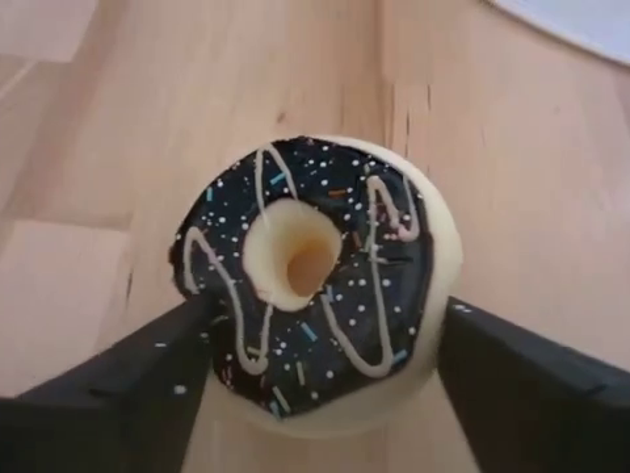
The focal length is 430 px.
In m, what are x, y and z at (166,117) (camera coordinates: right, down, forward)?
(-0.061, -0.049, 0.172)

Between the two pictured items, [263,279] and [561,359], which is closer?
[561,359]

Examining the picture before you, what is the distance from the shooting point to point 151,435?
6.6 centimetres

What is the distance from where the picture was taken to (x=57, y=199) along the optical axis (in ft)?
0.488

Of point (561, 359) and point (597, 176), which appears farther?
point (597, 176)

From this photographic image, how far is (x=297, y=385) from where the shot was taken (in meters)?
0.089

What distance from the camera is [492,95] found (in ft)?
0.657

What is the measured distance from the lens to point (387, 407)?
9.5 centimetres

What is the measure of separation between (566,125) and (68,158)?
0.210m

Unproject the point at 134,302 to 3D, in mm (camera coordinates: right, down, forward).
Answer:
(-59, 22, 135)

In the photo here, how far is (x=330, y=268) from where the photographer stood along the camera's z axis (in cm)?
10.5

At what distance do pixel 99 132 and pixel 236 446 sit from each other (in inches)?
5.03

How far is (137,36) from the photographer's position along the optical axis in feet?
0.629

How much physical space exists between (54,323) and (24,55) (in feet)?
0.414

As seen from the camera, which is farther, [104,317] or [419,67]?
[419,67]

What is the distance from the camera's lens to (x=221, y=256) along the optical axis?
0.104 m

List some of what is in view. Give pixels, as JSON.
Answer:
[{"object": "chocolate donut", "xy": [314, 283]}]

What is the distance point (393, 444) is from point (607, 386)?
7.6 centimetres
